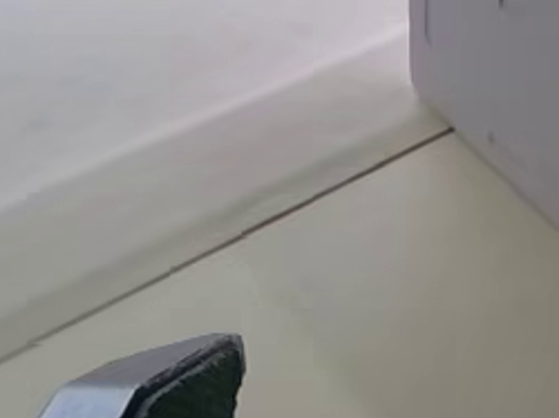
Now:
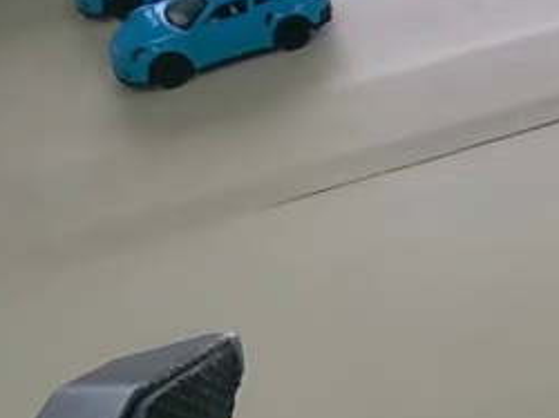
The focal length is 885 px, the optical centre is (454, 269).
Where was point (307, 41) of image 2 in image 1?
out of view
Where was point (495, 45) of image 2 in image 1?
[63, 180]
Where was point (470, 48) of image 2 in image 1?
[31, 188]
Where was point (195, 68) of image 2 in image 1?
out of view
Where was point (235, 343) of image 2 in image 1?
on the gripper
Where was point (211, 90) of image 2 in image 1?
out of view
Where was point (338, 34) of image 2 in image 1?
out of view
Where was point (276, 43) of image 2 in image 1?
out of view
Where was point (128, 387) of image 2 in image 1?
on the gripper
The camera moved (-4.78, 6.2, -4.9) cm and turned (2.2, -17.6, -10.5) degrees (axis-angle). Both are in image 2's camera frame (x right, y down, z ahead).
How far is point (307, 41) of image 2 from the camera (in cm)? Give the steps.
Match in image 1: out of view, so can't triangulate
Depth by eye ≈ 39.5 cm
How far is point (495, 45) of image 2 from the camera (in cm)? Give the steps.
Match in image 1: (63, 180)
Lens distortion: small
With the camera's turn undone = (63, 180) rotated by (-2.2, 17.6, 10.5) degrees = (374, 179)
Disparity in y = 179 - 45 = 134 px
Pixels from centre = 179 - 269 = -90 px
Depth = (focal length * move down - pixels from centre * move ahead) / disparity = (885 * 6.2 - (-90) * (-4.9)) / 134 = (5487 - 441) / 134 = 5046 / 134 = 37.7 cm
